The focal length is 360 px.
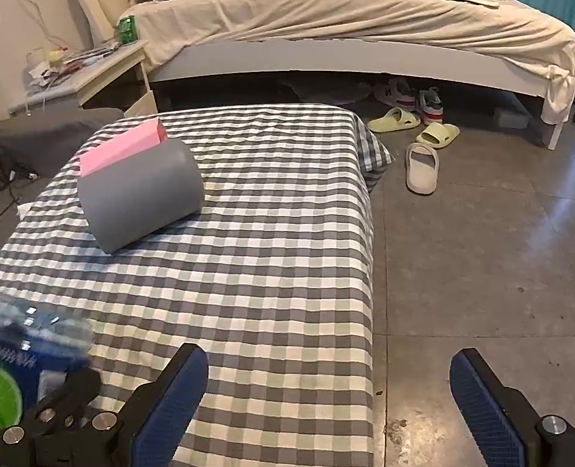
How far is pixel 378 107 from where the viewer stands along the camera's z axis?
1551 millimetres

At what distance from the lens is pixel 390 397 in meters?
0.651

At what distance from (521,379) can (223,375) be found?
734 mm

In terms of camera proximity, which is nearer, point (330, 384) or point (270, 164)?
point (330, 384)

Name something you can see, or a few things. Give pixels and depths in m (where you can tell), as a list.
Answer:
- bottle [25,356]
- bed [343,21]: 1.149 m
- checked table [272,241]: 0.285 m
- nightstand [95,74]: 0.970 m

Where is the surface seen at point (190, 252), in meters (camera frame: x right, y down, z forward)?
(-0.080, 0.015, 0.285)

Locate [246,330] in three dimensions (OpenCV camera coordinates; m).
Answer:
(-0.028, 0.064, 0.229)

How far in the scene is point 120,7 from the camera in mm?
1263

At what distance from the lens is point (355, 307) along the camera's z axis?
23.3 cm

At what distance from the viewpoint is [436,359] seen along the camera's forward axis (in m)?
0.695

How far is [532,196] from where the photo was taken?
1057mm

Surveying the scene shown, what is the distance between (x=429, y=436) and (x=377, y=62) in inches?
48.91

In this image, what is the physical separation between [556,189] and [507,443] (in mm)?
1439

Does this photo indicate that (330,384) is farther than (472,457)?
No

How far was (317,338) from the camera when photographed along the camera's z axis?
0.220 meters

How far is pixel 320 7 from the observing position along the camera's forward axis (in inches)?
44.58

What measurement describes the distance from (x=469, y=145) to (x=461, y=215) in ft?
1.534

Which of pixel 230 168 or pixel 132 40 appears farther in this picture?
pixel 132 40
